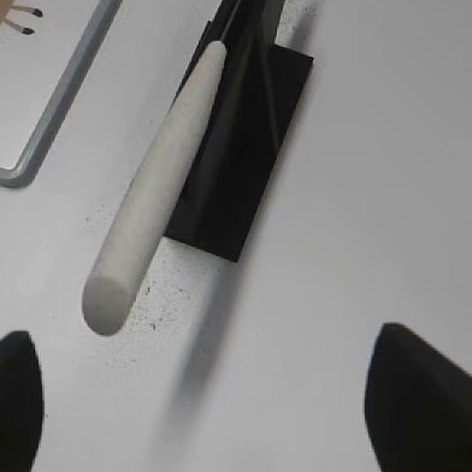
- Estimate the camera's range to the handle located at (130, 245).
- 21.1 centimeters
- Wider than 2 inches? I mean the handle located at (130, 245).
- no
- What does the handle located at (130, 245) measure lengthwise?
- 12.7 centimeters
